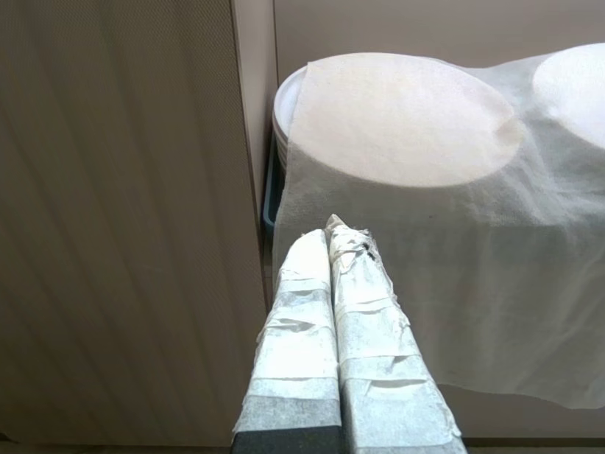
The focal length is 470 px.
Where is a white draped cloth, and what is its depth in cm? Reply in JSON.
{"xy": [553, 295], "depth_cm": 44.7}
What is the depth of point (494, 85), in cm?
49.6
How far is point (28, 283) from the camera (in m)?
0.446
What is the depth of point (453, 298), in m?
0.452
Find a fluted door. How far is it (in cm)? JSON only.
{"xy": [37, 222], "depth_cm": 39.1}
